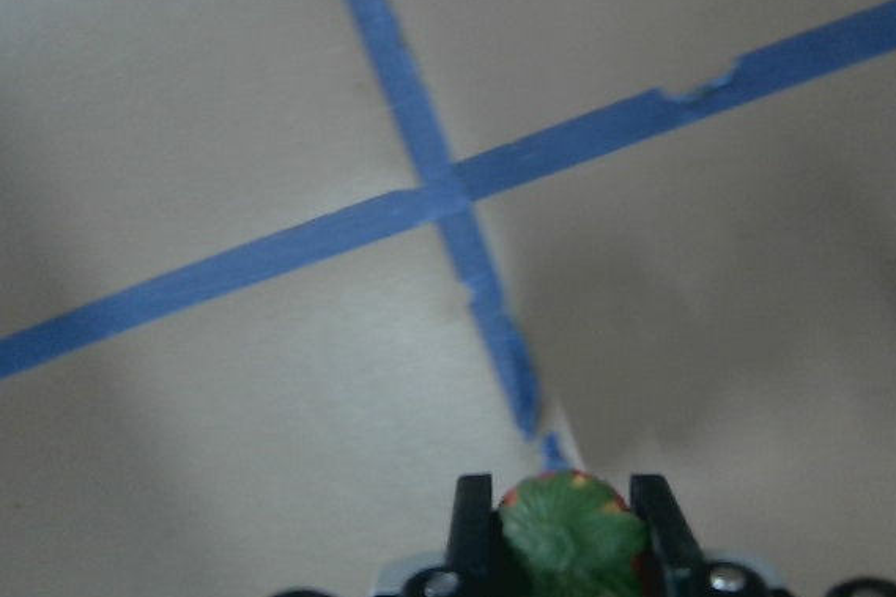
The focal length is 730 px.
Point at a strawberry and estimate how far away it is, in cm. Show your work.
Location: (575, 539)
Edge pixels: (510, 552), (641, 552)
Size in the image = 641 - 510 = 131 px
True size: about 2.3 cm
Depth = focal length * true size / size in the image = 730 * 2.3 / 131 = 12.8 cm
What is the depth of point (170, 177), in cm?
17.7
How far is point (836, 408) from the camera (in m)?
0.164
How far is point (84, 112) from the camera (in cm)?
17.7
